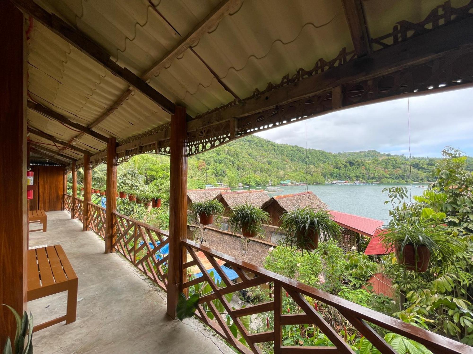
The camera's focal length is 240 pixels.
Length of the straight line joining the red fire extinguisher seen at [29, 182] and the terracotta hanging pot seen at [412, 258]? -> 4.99 metres.
I want to know how far the red fire extinguisher is from the camera. -> 3.82 metres.
Checking: how far is the terracotta hanging pot seen at [412, 258] from my camera right now? -> 1.62 metres.
Report the depth value at the wooden post seen at [177, 207]. -> 2.90 metres.
